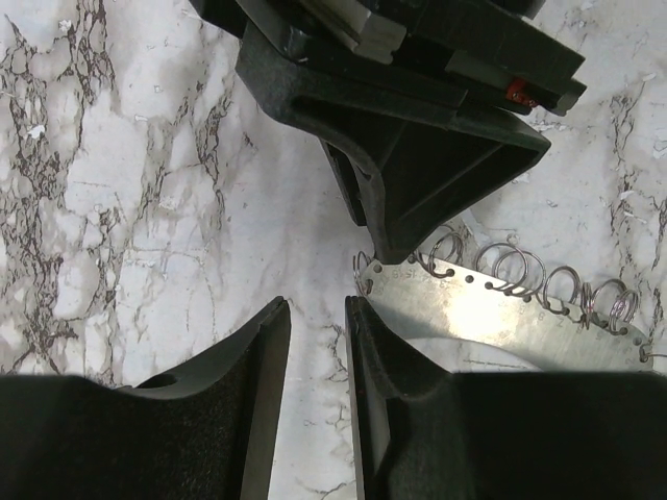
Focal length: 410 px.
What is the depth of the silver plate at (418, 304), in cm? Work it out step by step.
Actual size ≈ 13.8 cm
Opposite edges: (371, 288), (639, 348)
Size in the image = √((639 - 371)² + (348 - 288)²) = 275 px
Depth = focal length · actual size / size in the image = 410 · 13.8 / 275 = 20.6 cm
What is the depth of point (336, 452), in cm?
22.0
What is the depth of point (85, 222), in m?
0.21
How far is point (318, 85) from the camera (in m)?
0.08
